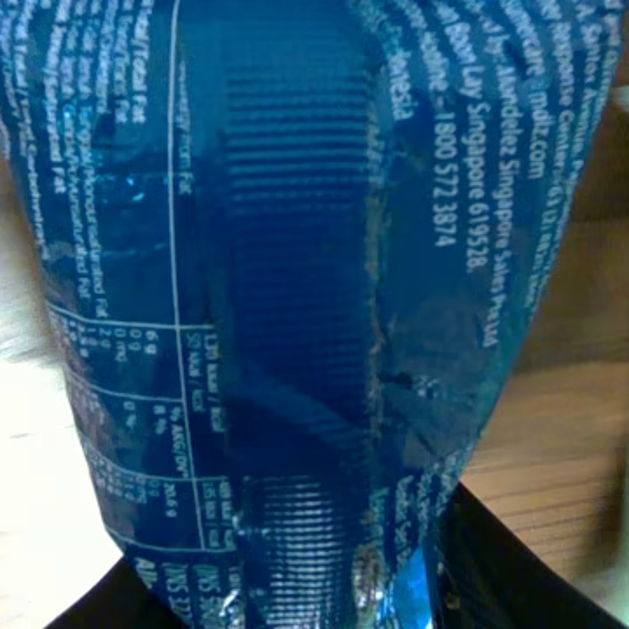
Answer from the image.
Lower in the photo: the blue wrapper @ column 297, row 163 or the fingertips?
The fingertips.
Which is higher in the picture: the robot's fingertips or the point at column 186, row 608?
The robot's fingertips.
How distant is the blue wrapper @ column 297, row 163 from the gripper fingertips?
0.066m.
